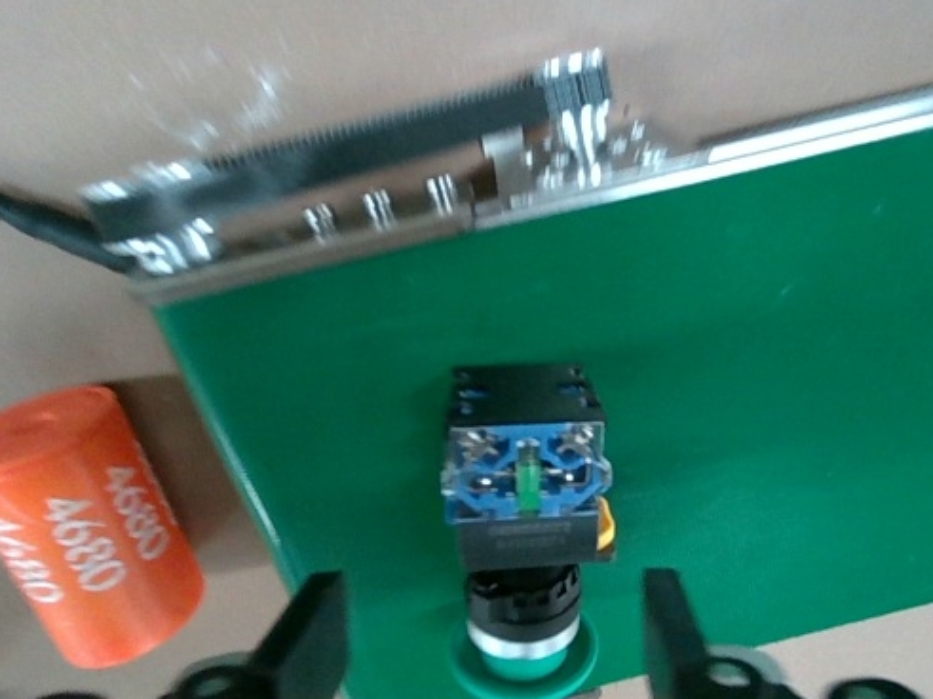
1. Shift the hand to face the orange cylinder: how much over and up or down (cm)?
Approximately 13.2 centimeters to the left and 1.2 centimeters up.
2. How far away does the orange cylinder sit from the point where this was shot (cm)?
I'd say 21.3 centimeters.
